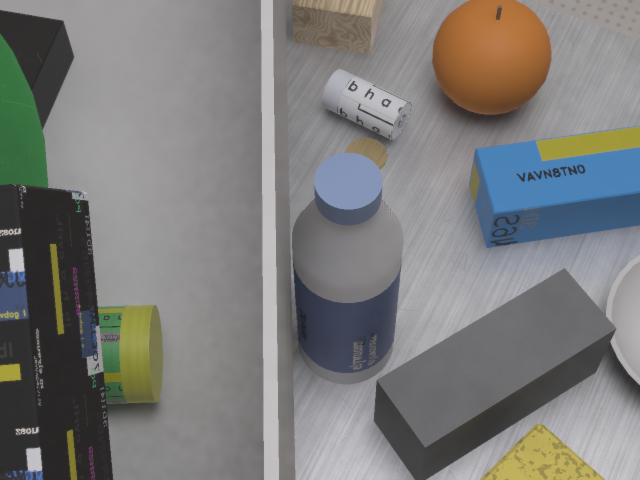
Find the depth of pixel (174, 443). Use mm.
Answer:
604 mm
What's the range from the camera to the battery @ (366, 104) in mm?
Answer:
693 mm
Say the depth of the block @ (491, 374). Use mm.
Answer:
567 mm
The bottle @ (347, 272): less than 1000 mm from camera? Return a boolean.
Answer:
true
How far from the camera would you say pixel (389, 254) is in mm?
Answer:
529 mm
